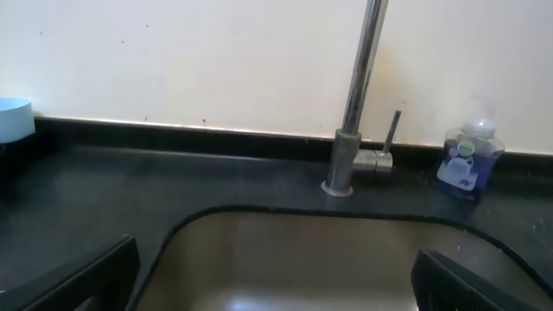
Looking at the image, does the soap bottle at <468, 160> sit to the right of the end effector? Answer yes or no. yes
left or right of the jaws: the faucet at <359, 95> right
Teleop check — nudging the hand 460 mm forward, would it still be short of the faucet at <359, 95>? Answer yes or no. no
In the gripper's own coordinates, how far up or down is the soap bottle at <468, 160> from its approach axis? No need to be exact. down: 0.13 m
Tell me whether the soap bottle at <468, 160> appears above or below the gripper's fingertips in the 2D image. above
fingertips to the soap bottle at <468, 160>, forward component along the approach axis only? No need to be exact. roughly 0.31 m
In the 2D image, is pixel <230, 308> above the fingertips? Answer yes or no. no
